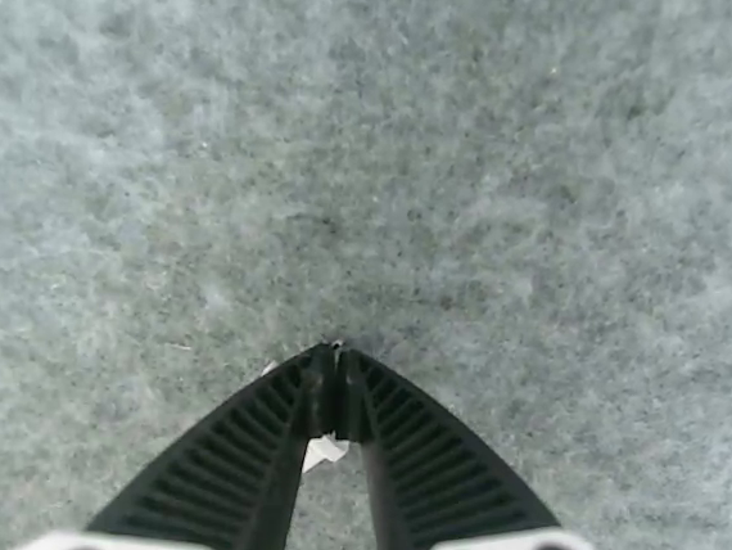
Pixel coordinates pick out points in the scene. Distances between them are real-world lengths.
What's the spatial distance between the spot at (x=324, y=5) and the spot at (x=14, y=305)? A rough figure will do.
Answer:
9 cm
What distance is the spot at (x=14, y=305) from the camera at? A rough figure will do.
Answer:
13 cm
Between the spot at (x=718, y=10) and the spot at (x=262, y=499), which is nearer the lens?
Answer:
the spot at (x=262, y=499)
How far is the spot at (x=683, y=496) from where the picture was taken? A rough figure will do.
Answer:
14 cm
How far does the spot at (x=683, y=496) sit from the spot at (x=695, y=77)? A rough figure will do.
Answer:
10 cm
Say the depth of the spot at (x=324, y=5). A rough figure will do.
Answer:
12 cm
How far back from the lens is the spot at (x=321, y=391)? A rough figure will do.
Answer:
11 cm
